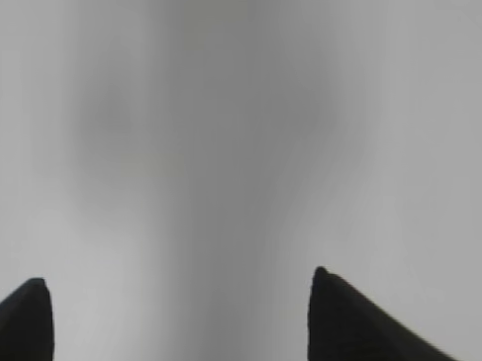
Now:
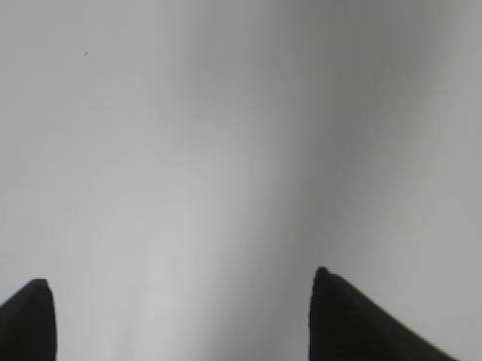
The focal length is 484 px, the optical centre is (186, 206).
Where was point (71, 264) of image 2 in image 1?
out of view
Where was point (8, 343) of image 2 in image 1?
on the gripper
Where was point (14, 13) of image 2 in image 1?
out of view
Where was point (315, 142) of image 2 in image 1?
out of view
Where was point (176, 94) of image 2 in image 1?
hidden
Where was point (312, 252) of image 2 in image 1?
out of view
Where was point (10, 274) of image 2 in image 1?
out of view
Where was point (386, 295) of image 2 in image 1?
out of view
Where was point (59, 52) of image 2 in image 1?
out of view
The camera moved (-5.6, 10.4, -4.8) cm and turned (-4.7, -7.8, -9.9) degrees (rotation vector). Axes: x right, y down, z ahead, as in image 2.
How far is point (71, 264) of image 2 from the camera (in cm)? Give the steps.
Match in image 1: out of view, so can't triangulate
Estimated depth ≈ 31.6 cm
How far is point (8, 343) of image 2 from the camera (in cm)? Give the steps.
Match in image 1: it moves with the camera, so can't triangulate
Estimated depth ≈ 9.1 cm
